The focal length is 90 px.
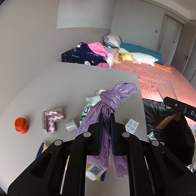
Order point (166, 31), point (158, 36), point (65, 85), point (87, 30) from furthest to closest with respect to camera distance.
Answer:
point (166, 31) → point (158, 36) → point (87, 30) → point (65, 85)

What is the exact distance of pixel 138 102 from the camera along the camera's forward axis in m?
0.306

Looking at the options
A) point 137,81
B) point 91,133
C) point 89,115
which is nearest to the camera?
point 91,133

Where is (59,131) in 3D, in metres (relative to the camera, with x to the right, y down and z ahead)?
(-0.099, 0.083, 0.210)

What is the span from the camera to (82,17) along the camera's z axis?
58.0cm

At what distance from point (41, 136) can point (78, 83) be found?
0.238m

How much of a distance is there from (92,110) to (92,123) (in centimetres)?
2.0

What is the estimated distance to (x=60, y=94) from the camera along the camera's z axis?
30.9cm

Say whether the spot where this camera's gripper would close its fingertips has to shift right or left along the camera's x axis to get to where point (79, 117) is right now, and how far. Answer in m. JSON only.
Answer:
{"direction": "left", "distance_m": 0.065}

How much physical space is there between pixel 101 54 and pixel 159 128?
67.3cm

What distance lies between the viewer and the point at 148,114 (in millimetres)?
492

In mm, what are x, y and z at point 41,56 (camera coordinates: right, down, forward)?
(-293, -202, 374)

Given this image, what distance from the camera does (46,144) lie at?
7.03 inches

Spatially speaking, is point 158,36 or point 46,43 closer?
point 46,43

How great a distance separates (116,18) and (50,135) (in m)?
3.054

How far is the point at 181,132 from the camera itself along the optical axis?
0.330 metres

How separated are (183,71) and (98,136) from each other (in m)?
3.048

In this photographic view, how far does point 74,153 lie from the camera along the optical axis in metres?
0.057

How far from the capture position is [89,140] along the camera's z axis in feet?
0.243

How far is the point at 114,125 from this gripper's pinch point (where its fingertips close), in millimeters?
40

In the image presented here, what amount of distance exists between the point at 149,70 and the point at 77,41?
1.132 meters

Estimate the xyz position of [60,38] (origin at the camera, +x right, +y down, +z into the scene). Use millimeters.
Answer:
(-245, -362, 464)

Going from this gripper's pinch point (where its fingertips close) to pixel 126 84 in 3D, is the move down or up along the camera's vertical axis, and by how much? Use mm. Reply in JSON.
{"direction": "up", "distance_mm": 52}

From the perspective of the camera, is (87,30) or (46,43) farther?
(87,30)

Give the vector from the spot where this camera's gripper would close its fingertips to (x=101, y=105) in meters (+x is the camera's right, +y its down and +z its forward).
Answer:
(-0.007, -0.021, 0.000)

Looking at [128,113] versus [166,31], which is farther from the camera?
[166,31]

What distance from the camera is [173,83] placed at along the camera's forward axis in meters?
1.040
